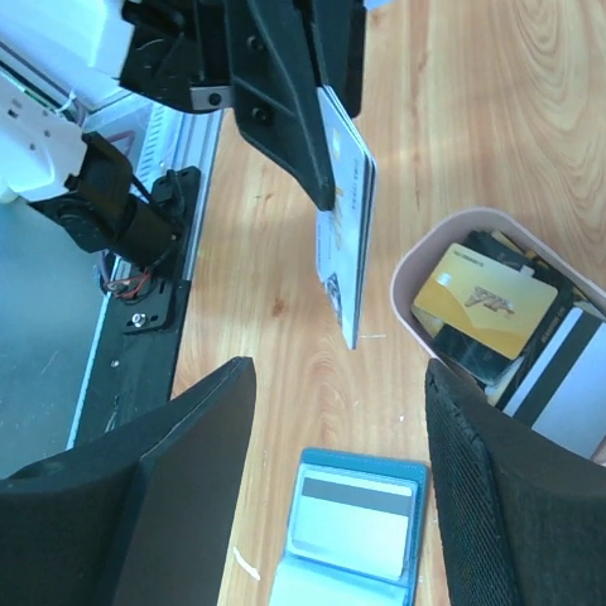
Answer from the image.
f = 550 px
Operator: Where's the small white scrap at (251, 571) relative to the claw, left or right?
Robot: Left.
Operator: Moving forward 10 centimetres along where it's aimed, does the hand stay short of the pale grey-white credit card at (344, 224)? Answer yes or no.
Robot: No.
